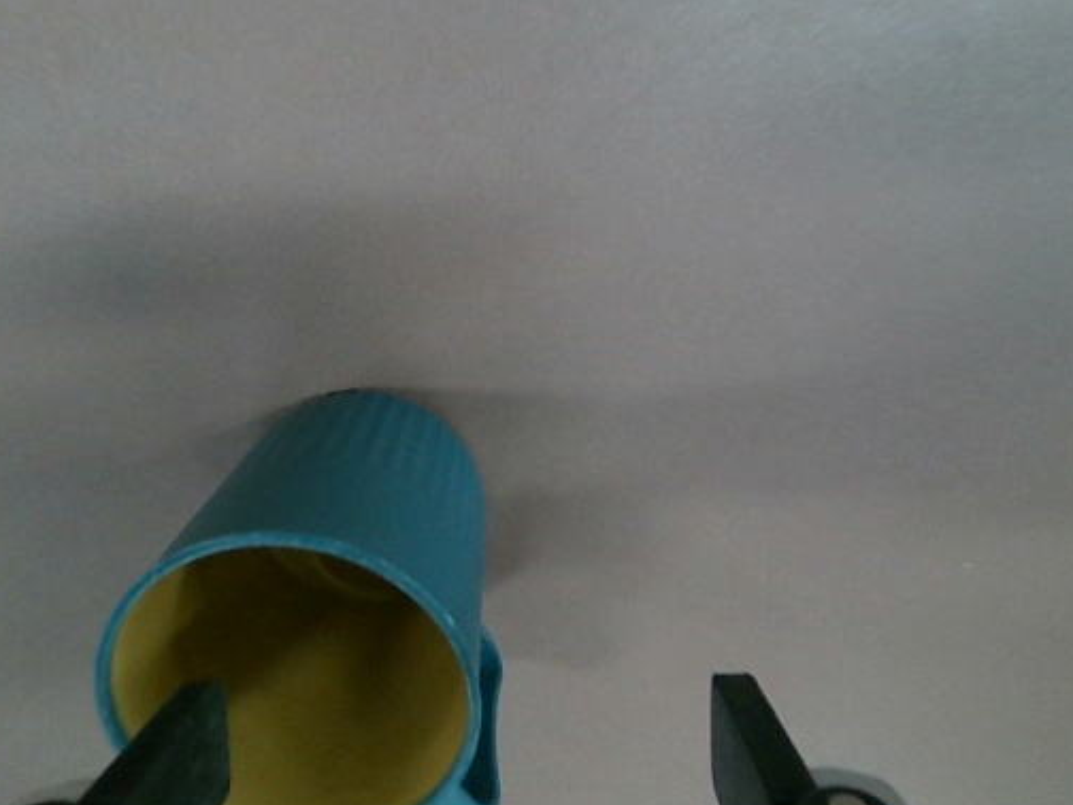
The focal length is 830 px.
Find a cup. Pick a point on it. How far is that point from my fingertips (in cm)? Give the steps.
Where the fingertips would meet: pixel (470, 691), depth ≈ 16.4 cm
Cup: pixel (318, 590), depth ≈ 25.5 cm
Ahead = object depth - fingertip depth = 25.5 - 16.4 = 9.1 cm
Right of the fingertips ≈ -5.3 cm
Down from the fingertips ≈ 0.2 cm
Distance = √(ahead² + right² + down²) = √(9.1² + (-5.3)² + 0.2²) = 10.5 cm
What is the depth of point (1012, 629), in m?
0.273
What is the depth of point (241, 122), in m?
0.223
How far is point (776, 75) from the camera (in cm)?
21.9
